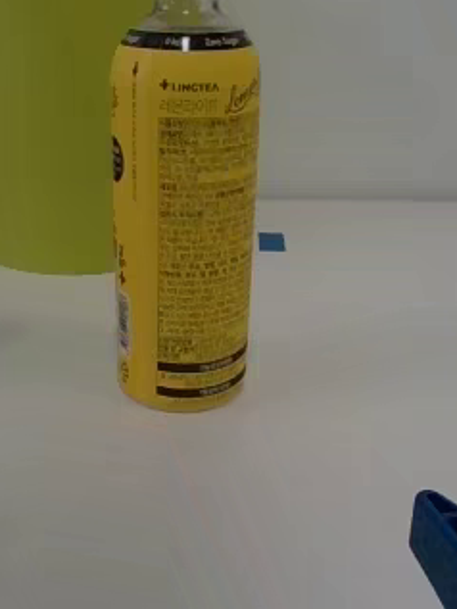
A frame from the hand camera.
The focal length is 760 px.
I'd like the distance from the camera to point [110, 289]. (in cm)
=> 48.2 cm
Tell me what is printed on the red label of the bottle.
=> The label is yellow, not red; it reads LINGTEA
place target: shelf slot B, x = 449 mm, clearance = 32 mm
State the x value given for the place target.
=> 449 mm
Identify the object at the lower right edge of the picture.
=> It is a dark blue piece that looks like part of the gripper.
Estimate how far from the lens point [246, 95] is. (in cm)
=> 30.3 cm
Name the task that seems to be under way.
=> Probably picking up a bottle
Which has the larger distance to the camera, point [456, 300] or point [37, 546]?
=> Point [456, 300]
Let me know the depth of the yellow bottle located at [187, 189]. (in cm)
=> 30.7 cm
